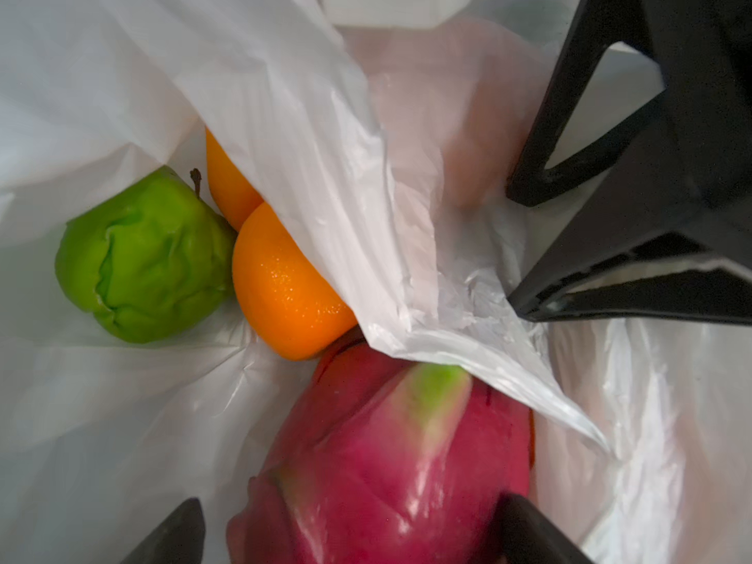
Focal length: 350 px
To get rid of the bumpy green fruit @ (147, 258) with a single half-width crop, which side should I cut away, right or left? left
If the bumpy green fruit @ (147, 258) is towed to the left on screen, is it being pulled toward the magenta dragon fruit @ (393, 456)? no
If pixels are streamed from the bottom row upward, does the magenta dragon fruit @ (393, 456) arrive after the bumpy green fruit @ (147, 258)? no
